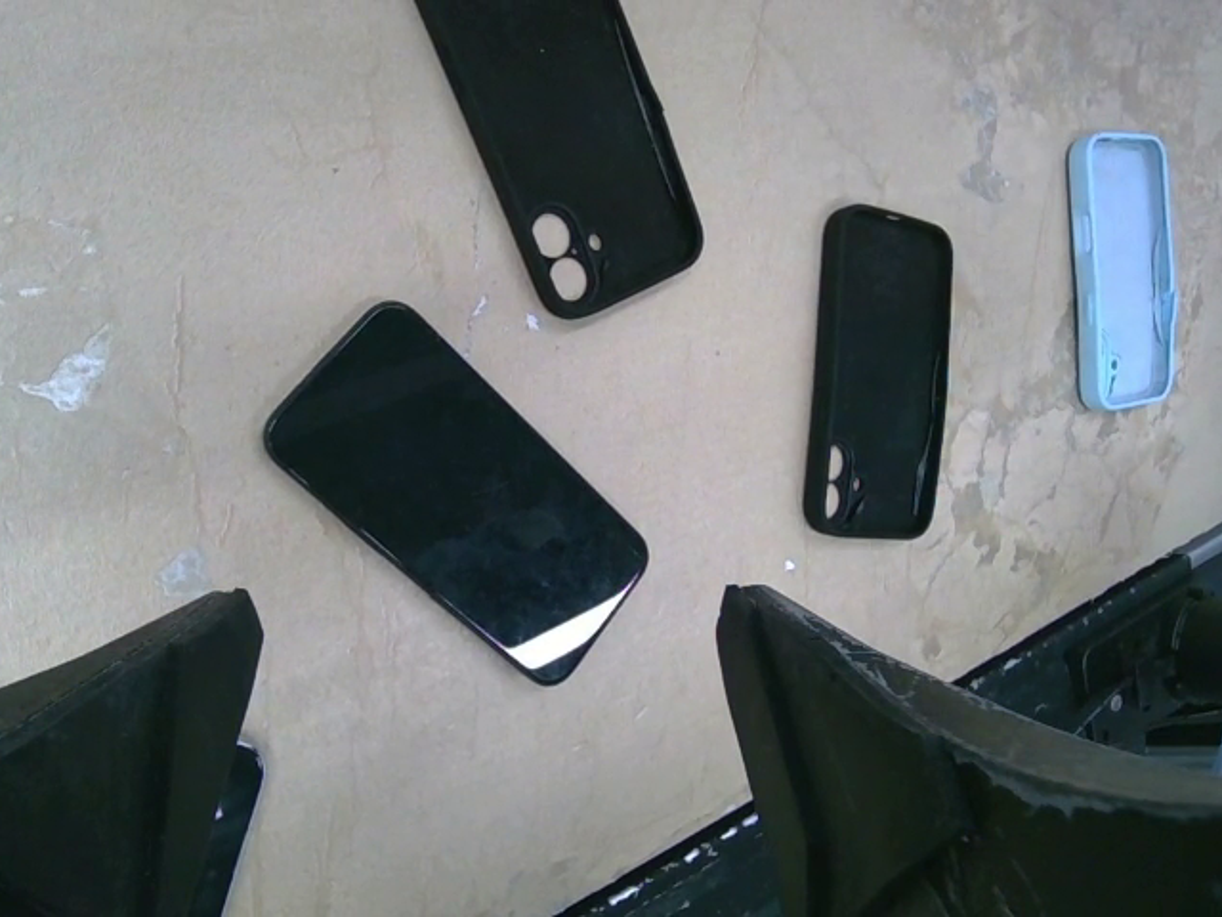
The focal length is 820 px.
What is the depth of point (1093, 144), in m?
0.447
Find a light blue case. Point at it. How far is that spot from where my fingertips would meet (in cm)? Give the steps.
Where the fingertips would meet: pixel (490, 605), depth ≈ 14.8 cm
Light blue case: pixel (1123, 268), depth ≈ 46.5 cm
Ahead = object depth − fingertip depth = 46.5 − 14.8 = 31.7 cm
Right of the fingertips ≈ 34.6 cm
Down from the fingertips ≈ -13.8 cm
Total distance = √(ahead² + right² + down²) = √(31.7² + 34.6² + (-13.8)²) = 48.9 cm
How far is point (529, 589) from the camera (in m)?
0.308
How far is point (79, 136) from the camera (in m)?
0.246
